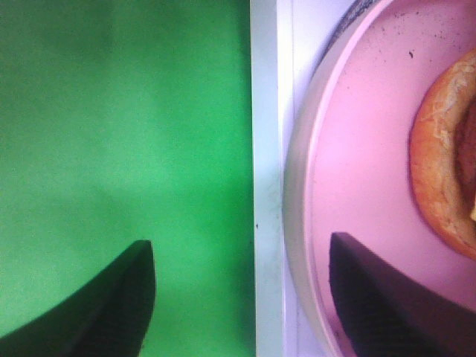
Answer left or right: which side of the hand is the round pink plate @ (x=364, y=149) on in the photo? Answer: right
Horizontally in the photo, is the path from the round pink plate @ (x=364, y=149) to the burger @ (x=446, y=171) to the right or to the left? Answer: right
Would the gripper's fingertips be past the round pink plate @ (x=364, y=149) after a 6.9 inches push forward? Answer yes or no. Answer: yes
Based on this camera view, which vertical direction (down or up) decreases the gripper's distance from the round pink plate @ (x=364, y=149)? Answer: up
